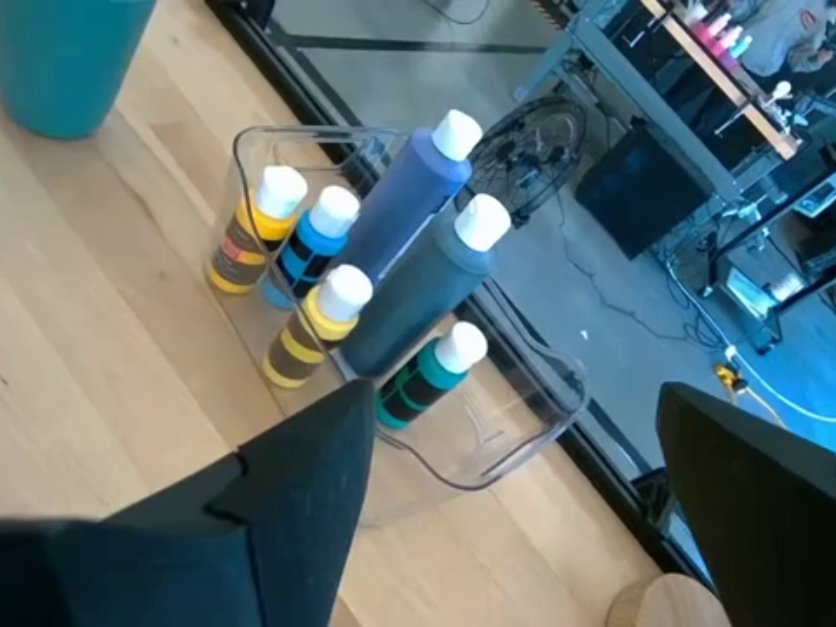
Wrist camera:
Operator: In a left-right flipped copy of this picture, which side would the bottle near (x=446, y=263) be on relative to the teal cup near (x=63, y=42), left or right?
Robot: left
Operator: Viewing this image upside down (turned, not mirrored), which side of the bottle near (x=446, y=263) is the teal cup near (x=63, y=42) on, right or left?
Robot: right
